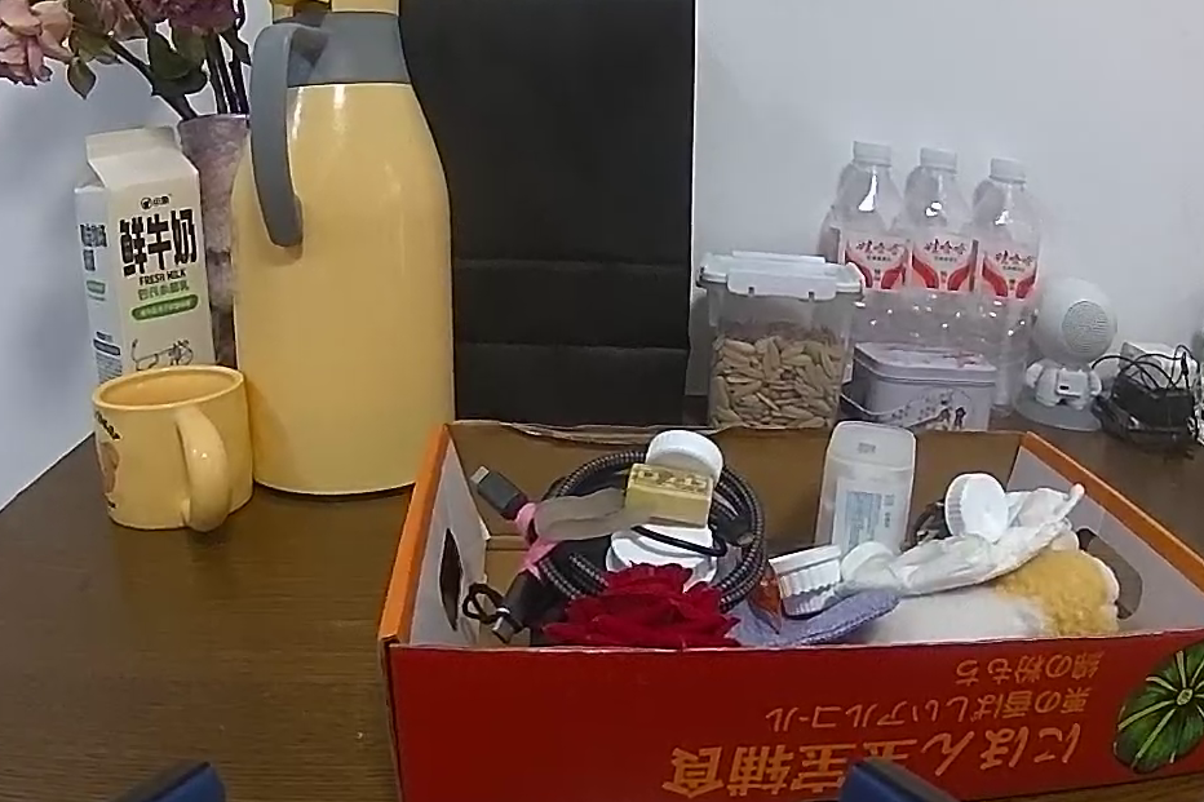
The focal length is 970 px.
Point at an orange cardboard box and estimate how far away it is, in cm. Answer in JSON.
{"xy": [494, 730], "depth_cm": 29.0}
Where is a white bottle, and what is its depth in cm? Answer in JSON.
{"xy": [1004, 212], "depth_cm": 71.5}
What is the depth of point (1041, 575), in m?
0.328
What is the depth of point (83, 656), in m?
0.402
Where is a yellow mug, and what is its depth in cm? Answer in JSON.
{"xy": [171, 428], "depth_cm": 50.2}
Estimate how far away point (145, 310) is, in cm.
60.6
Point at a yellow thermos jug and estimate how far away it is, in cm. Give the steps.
Pixel: (344, 328)
Edges: (233, 240), (448, 235)
Apparent span = √((448 − 233)² + (240 − 235)²) = 215 px
Physical span ≈ 12.8 cm
Depth = focal length × physical span / apparent span = 970 × 12.8 / 215 = 57.7 cm
